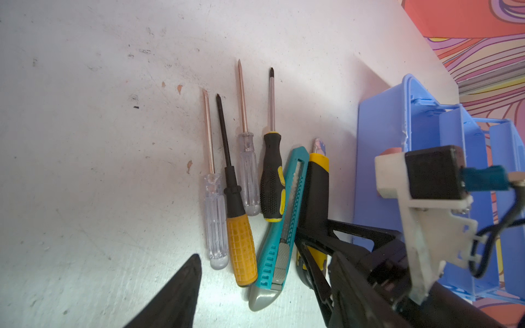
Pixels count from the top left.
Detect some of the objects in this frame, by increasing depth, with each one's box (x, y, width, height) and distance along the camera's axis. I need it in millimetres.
clear handle screwdriver: [203, 90, 26, 180]; 153 mm
yellow handle screwdriver: [216, 94, 42, 193]; 155 mm
clear handle screwdriver: [238, 60, 23, 156]; 172 mm
black yellow screwdriver: [260, 68, 25, 154]; 175 mm
teal utility knife: [249, 147, 60, 164]; 178 mm
black yellow utility knife: [296, 138, 33, 150]; 211 mm

